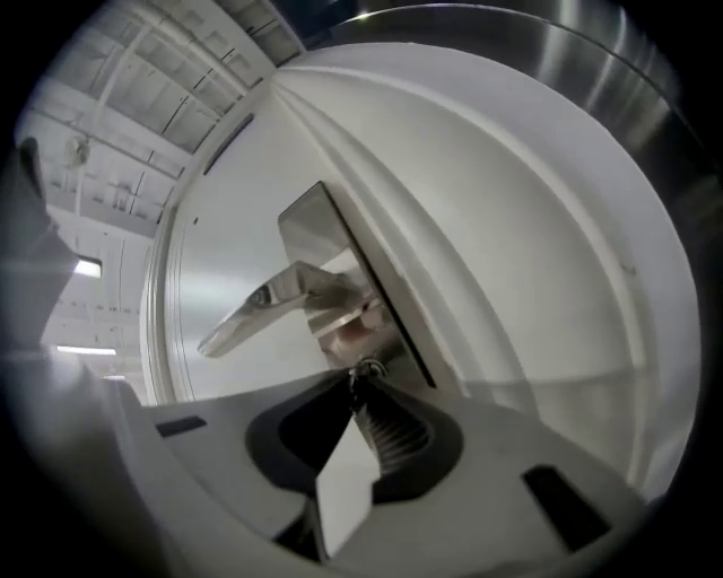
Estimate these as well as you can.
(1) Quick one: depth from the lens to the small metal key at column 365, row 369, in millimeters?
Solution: 117 mm
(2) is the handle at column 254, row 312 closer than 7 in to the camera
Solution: yes
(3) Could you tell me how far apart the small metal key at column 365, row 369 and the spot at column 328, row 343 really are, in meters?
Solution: 0.037 m
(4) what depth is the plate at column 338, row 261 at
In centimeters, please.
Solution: 14.2 cm
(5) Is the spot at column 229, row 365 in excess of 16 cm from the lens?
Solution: yes
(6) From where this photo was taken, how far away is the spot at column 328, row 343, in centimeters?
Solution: 13.3 cm
